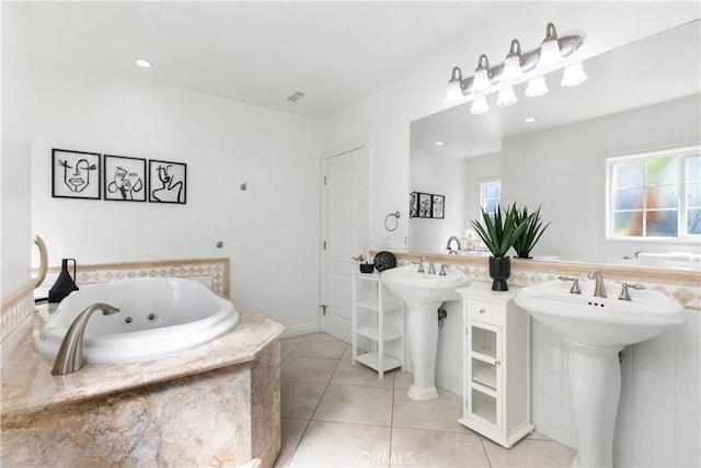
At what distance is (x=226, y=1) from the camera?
1.70 metres

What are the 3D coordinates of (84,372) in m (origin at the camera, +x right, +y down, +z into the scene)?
(-0.94, 0.49, 1.09)

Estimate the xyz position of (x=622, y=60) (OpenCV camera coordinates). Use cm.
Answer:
(129, -82, 147)

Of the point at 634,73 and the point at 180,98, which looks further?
the point at 180,98

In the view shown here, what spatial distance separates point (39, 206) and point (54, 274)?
0.50 m

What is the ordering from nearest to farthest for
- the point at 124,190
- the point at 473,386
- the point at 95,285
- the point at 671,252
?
the point at 671,252
the point at 473,386
the point at 95,285
the point at 124,190

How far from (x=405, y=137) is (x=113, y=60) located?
2271 millimetres

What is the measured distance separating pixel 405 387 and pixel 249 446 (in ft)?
4.26

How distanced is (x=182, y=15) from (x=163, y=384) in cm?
197

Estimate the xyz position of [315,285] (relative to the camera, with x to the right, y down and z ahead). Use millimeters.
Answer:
(-394, 587, 3543)

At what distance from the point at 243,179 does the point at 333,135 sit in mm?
1066

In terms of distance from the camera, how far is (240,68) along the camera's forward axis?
7.93 feet

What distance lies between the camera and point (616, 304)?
1.23 metres

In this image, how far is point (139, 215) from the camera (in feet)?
8.48

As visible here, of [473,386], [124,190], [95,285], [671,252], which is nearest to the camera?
[671,252]

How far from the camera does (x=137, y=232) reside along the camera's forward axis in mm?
2572

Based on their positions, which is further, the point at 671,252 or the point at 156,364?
the point at 671,252

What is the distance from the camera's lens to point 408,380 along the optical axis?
92.8 inches

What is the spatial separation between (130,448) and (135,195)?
82.6 inches

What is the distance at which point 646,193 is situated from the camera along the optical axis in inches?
56.8

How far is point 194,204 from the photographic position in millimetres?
2830

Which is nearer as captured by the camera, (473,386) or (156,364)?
(156,364)

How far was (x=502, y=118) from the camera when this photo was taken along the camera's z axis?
1.95 metres
